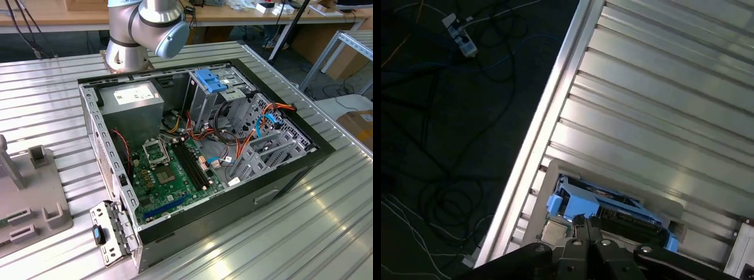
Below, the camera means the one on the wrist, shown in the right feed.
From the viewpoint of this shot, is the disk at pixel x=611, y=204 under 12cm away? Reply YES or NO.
NO
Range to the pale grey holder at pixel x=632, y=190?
approx. 35.1cm
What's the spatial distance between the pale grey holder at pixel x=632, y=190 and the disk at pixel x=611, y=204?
approx. 13.9cm
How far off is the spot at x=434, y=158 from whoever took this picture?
approx. 114.2cm
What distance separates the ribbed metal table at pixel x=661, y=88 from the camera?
approx. 35.9cm
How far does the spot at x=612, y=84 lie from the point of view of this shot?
approx. 35.9cm
